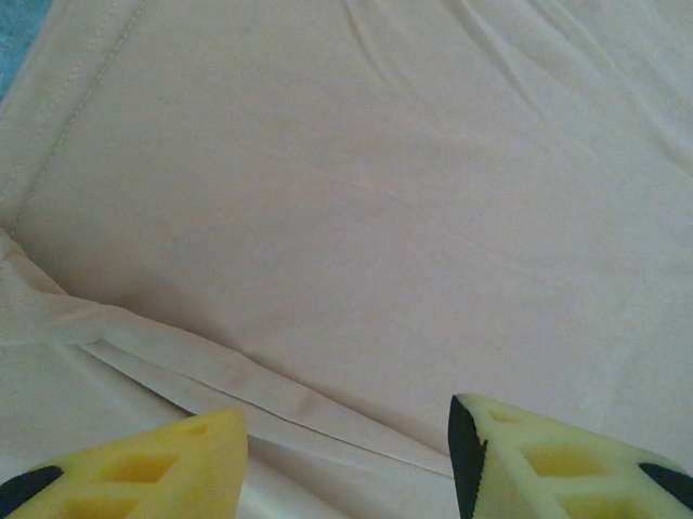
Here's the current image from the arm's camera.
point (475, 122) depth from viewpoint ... 0.179 metres
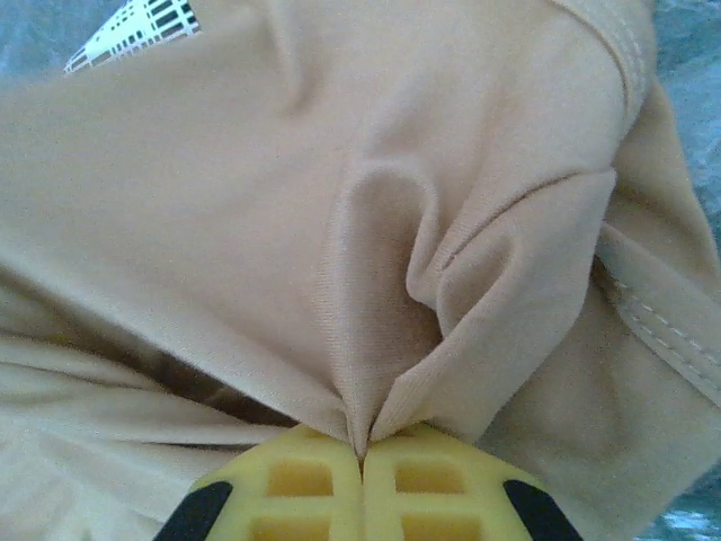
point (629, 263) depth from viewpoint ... 0.092 metres
